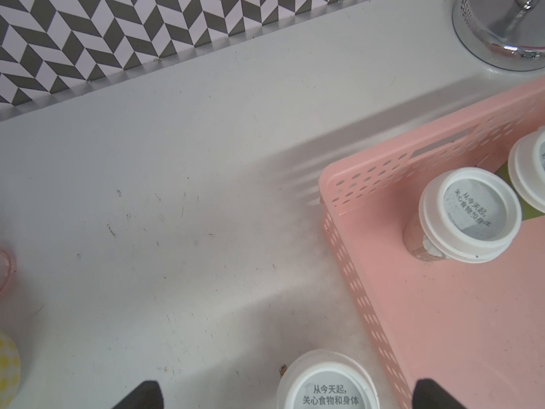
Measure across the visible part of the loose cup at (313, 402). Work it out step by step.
True size ≈ 6.8 cm
Edge pixels: (277, 402), (379, 402)
Apparent size = 379 - 277 = 102 px
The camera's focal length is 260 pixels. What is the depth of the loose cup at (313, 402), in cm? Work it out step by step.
Depth = focal length * true size / apparent size = 260 * 6.8 / 102 = 17.3 cm
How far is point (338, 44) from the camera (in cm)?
35.4
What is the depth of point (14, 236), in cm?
29.0
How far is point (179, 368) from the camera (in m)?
0.252
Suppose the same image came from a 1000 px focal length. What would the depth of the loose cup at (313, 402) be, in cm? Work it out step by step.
Depth = focal length * true size / apparent size = 1000 * 6.8 / 102 = 66.7 cm
